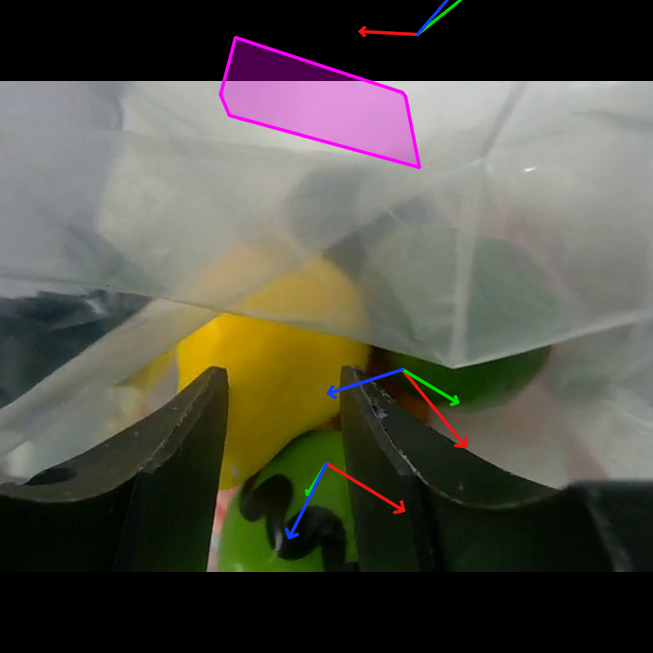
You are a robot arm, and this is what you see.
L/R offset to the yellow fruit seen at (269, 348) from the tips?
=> 0.004 m to the left
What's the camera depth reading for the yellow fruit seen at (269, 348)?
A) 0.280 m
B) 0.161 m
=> B
